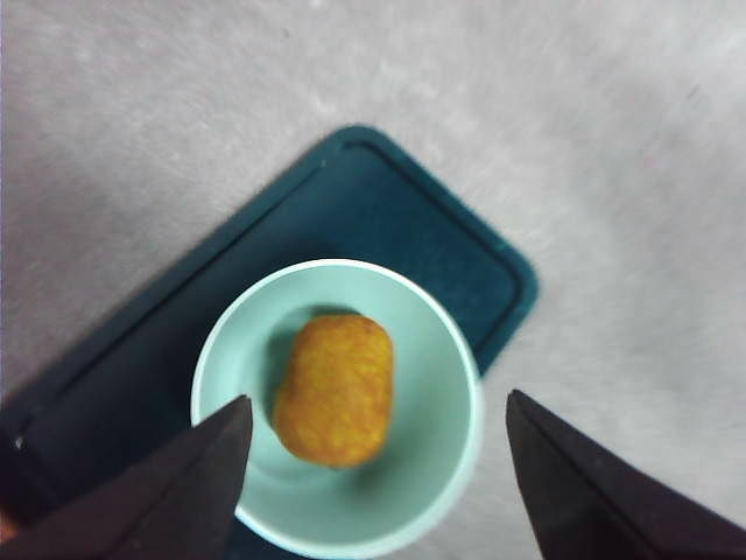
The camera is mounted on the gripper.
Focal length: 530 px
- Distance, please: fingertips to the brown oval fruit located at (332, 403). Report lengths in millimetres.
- The gap is 118 mm.
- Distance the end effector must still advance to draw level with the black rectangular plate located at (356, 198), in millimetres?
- Around 216 mm forward.
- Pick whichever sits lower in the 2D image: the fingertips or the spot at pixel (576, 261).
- In the 2D image, the fingertips appear lower than the spot at pixel (576, 261).
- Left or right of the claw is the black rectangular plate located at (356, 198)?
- That's left.
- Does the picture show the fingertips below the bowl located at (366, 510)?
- No.
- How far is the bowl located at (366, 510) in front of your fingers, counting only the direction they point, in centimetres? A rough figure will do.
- Looks like 8 cm.
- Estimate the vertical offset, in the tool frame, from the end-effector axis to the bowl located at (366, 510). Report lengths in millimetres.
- In the gripper's frame, the vertical correction needed to align with the bowl located at (366, 510) is 104 mm down.
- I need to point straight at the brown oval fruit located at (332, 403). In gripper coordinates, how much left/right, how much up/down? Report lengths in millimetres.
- Move the gripper 23 mm left and 63 mm down.
